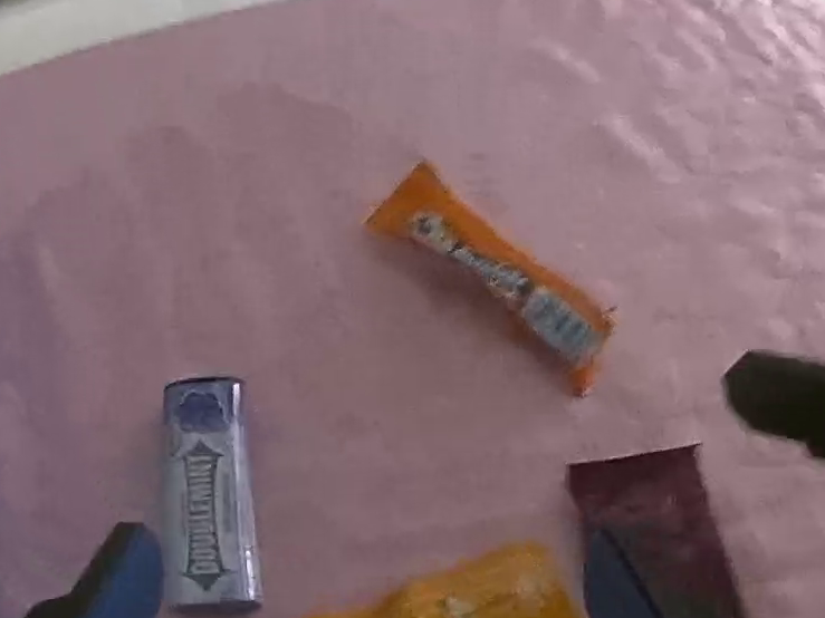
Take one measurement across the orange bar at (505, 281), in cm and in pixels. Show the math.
Real size ~ 10.5 cm
Edge pixels: (392, 191), (601, 357)
Size in pixels = sqrt((601 - 392)**2 + (357 - 191)**2) = 267 px
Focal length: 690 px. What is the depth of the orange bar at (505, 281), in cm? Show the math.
Depth = focal length * real size / size in pixels = 690 * 10.5 / 267 = 27.1 cm
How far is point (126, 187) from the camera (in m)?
0.299
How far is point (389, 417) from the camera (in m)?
0.240
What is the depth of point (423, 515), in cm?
22.1
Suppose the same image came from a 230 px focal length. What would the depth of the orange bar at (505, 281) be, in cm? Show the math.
Depth = focal length * real size / size in pixels = 230 * 10.5 / 267 = 9.0 cm
